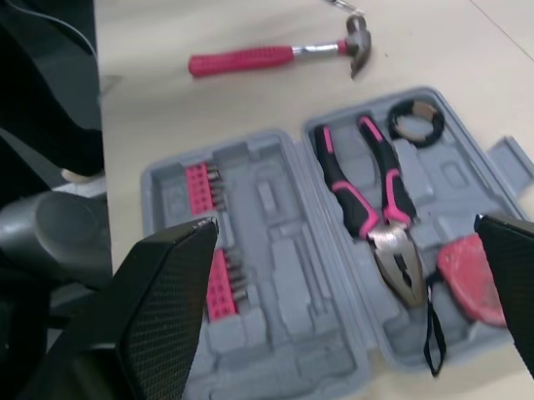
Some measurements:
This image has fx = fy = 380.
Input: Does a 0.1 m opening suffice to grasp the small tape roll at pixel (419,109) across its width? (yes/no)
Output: Yes.
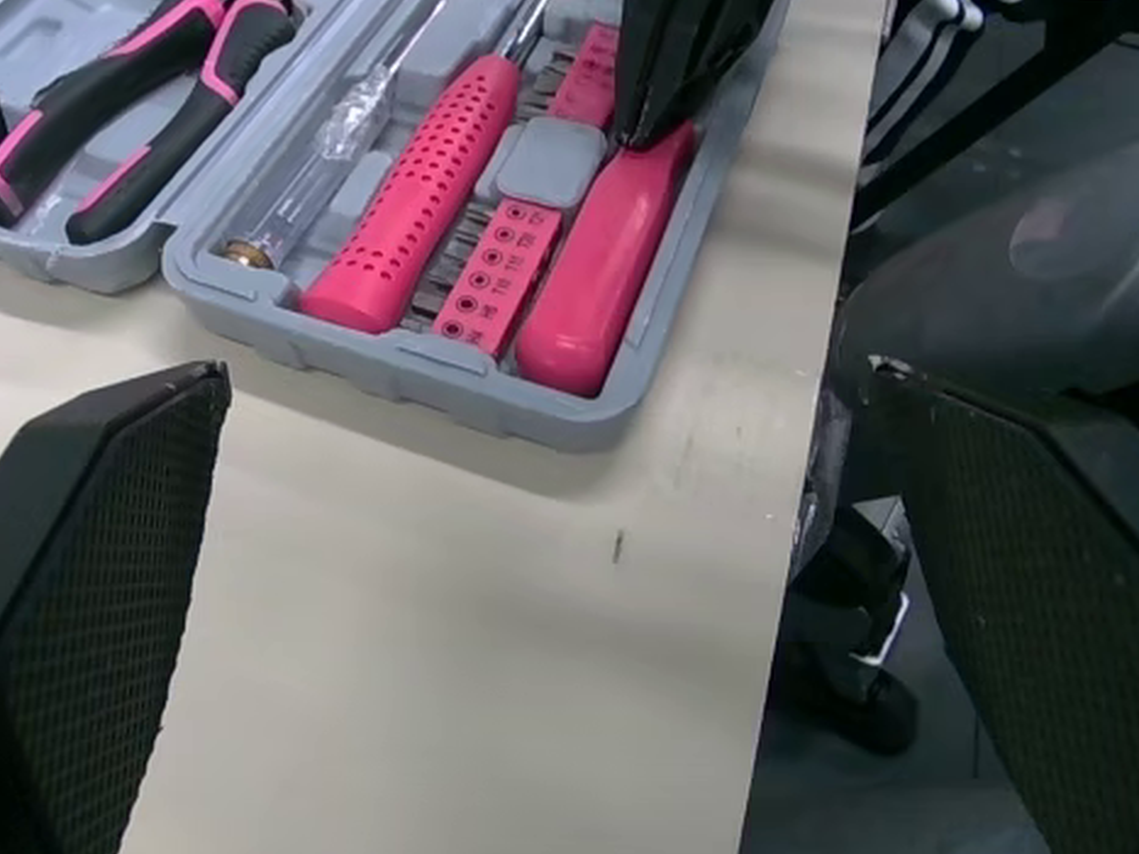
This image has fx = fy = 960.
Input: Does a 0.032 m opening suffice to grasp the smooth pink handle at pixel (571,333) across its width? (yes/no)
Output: Yes.
